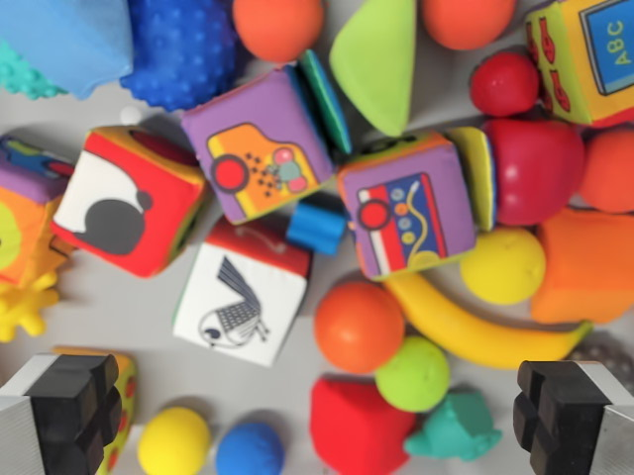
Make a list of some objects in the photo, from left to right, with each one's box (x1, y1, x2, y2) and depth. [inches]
1. blue ball: [121, 0, 239, 112]; 12.0 in
2. yellow ball: [138, 408, 211, 475]; 17.0 in
3. white bird print cube: [173, 218, 311, 366]; 13.9 in
4. purple fabric cube: [182, 66, 334, 224]; 12.5 in
5. blue ball: [216, 423, 284, 475]; 17.1 in
6. orange ball: [233, 0, 324, 62]; 12.7 in
7. red plastic block: [310, 378, 415, 475]; 16.8 in
8. orange ball: [314, 282, 404, 374]; 14.8 in
9. lime green wedge block: [330, 0, 417, 137]; 11.9 in
10. purple fabric cube: [339, 133, 476, 280]; 12.9 in
11. lime green ball: [375, 336, 451, 413]; 15.7 in
12. yellow toy banana: [383, 273, 592, 370]; 16.0 in
13. yellow ball: [461, 228, 546, 305]; 14.5 in
14. orange ball: [580, 129, 634, 213]; 14.2 in

